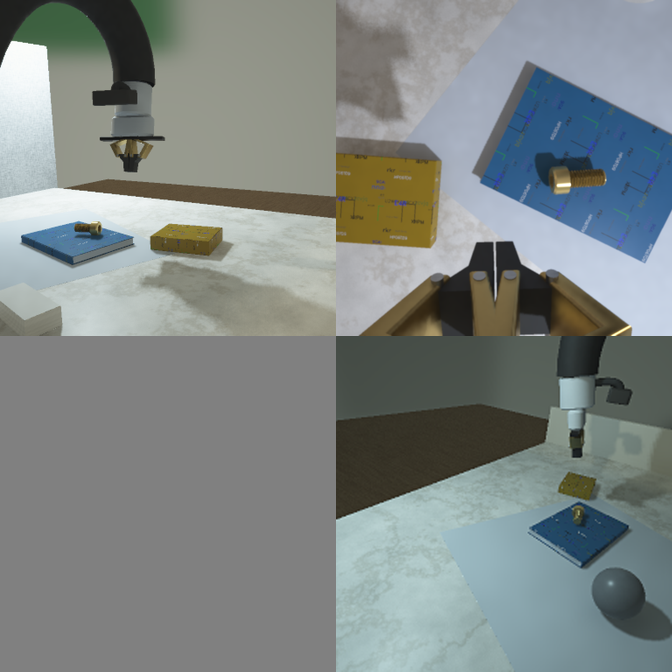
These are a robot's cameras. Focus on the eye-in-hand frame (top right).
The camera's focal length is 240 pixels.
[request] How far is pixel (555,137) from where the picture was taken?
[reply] Maybe 22 cm.
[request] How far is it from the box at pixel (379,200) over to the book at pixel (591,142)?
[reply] approx 20 cm
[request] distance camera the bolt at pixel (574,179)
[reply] It's about 21 cm away.
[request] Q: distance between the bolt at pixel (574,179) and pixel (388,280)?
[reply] Around 21 cm, point to point.
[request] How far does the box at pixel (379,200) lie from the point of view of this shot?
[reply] 21 cm or so.
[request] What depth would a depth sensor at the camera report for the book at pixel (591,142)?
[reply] About 23 cm from the camera.
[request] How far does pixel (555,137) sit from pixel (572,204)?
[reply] My estimate is 7 cm.
